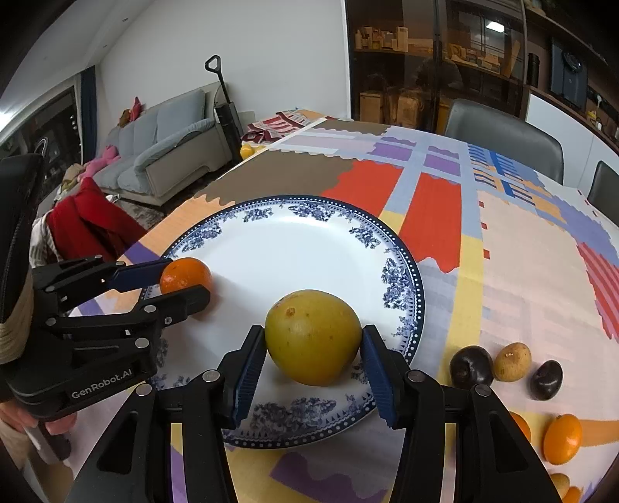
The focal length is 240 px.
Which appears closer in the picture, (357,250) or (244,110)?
(357,250)

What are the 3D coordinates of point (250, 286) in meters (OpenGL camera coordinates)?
(-0.047, -0.015, -0.175)

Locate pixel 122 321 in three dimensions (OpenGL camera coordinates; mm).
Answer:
(-91, -26, -85)

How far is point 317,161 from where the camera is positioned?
0.329 metres

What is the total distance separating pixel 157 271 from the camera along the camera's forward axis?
0.500ft

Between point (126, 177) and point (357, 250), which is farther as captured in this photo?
point (126, 177)

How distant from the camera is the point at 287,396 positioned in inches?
4.51

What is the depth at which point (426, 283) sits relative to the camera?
16.9cm

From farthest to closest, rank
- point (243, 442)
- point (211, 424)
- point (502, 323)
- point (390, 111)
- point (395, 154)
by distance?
point (390, 111), point (395, 154), point (502, 323), point (243, 442), point (211, 424)

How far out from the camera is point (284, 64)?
117.9 centimetres

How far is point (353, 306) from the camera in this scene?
0.156m

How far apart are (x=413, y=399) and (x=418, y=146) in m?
0.441

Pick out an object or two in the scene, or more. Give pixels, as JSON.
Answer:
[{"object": "tablecloth", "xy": [534, 279]}]

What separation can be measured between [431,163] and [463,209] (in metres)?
0.130

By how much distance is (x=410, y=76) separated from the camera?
2.730ft

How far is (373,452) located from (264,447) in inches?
2.26

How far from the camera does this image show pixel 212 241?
209 mm

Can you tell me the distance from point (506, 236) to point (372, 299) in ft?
0.613
